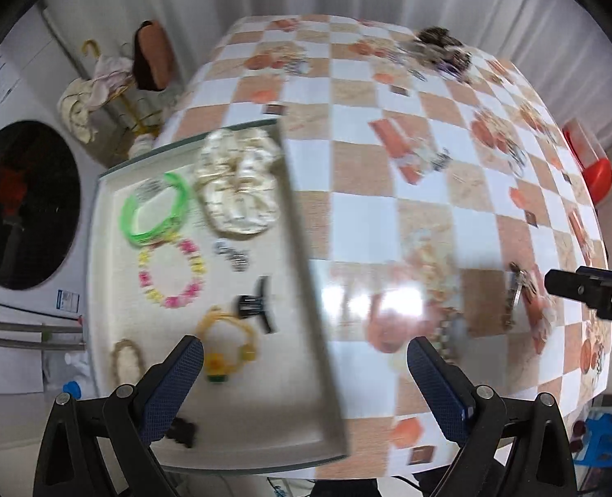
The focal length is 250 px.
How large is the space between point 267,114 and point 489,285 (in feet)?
1.007

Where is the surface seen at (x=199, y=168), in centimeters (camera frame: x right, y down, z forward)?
(-8.8, -6.8, 18.9)

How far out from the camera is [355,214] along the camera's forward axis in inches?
8.90

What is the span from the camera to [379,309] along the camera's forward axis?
0.199 metres

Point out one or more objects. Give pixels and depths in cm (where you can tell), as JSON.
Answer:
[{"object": "green bangle", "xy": [155, 210]}, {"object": "white tray", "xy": [302, 306], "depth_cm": 19.6}, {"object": "black hair clip", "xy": [257, 306], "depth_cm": 19.1}, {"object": "red chair", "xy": [593, 159]}, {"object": "washing machine", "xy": [20, 204]}, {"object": "yellow bracelet", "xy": [226, 343]}]

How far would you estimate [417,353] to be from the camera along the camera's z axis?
0.092m

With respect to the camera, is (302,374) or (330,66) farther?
(330,66)

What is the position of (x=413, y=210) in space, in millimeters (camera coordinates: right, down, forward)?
(104, -38, 228)

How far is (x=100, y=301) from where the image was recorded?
185mm

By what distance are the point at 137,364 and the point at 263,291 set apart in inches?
5.54

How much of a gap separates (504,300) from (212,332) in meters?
0.281

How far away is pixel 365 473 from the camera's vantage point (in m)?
0.149

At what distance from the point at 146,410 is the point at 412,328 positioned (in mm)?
198

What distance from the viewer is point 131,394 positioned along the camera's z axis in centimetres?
5.7

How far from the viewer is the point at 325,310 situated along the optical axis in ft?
0.655

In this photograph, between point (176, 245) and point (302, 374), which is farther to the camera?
point (176, 245)

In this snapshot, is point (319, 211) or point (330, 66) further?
point (330, 66)

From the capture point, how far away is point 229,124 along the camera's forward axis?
26.3cm
